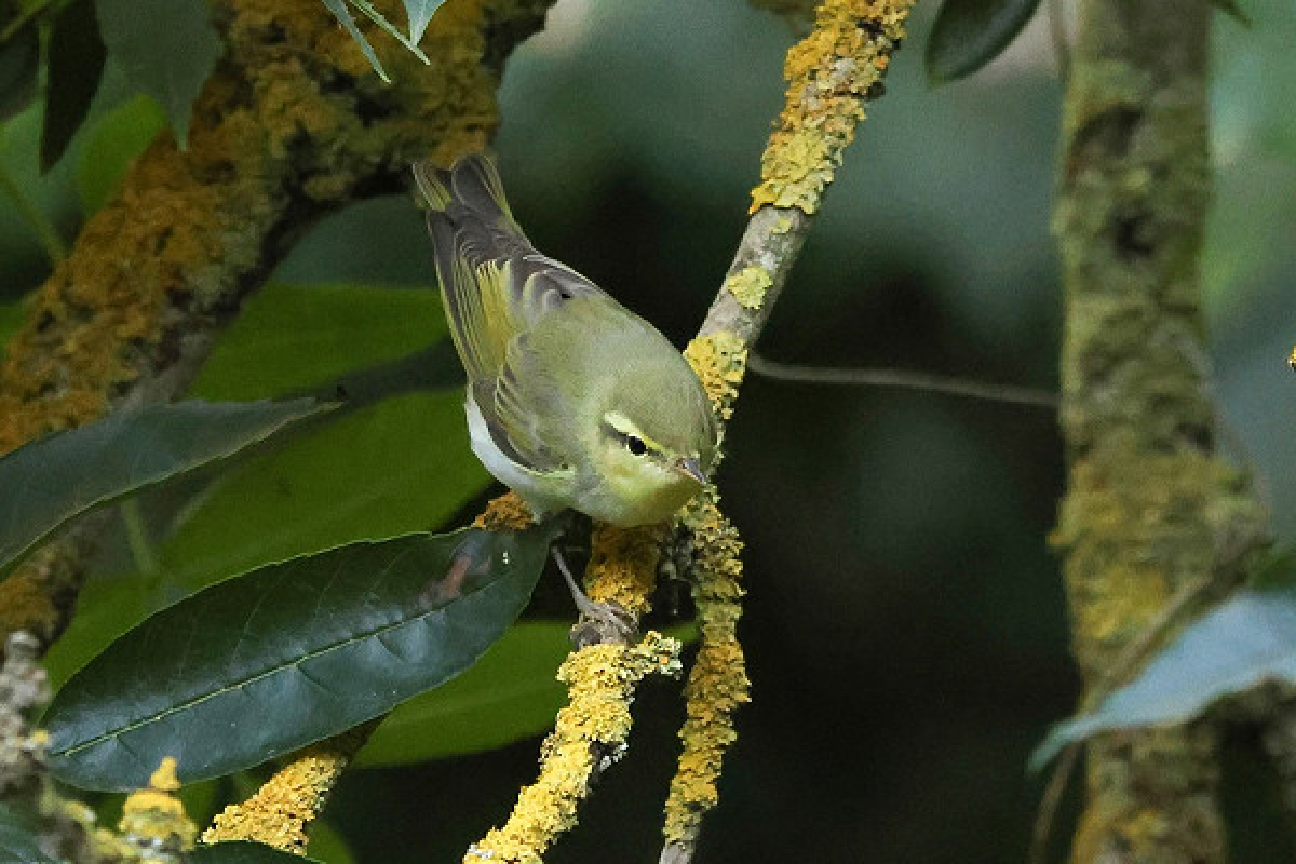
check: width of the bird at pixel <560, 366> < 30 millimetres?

No.

